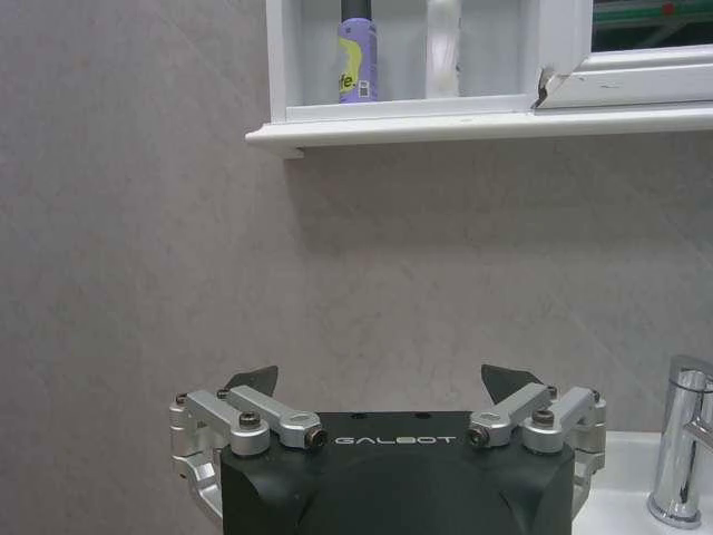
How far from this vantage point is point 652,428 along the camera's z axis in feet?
1.82

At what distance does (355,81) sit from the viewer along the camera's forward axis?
1.581 feet

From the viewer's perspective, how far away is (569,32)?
1.343 ft

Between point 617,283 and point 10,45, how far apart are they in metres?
0.87

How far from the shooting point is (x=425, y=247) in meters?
0.56

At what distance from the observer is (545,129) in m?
0.43

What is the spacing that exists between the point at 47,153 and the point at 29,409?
39.6 cm

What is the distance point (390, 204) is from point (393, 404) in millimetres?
270

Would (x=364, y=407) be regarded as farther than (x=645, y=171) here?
Yes

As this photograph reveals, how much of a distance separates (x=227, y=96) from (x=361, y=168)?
20.5cm

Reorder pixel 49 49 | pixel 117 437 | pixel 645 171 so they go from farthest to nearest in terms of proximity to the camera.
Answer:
pixel 117 437
pixel 49 49
pixel 645 171

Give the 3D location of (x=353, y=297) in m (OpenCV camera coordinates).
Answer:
(-0.007, 0.031, 0.585)

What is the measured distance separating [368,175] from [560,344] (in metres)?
0.33

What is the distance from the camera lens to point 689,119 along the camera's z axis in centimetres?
40.2

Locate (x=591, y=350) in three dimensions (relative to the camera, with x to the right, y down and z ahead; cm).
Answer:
(29.3, 9.7, 54.9)

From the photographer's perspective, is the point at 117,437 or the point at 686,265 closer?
the point at 686,265

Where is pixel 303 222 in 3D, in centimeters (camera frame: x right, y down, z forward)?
(-7.3, -6.8, 58.1)

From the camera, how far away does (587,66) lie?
0.41 metres

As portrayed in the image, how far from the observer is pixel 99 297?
2.097 feet

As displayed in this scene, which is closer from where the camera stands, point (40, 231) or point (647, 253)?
point (647, 253)

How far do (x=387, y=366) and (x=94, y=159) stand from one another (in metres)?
0.50

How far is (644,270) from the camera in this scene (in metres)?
0.53

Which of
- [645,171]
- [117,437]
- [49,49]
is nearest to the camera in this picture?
[645,171]
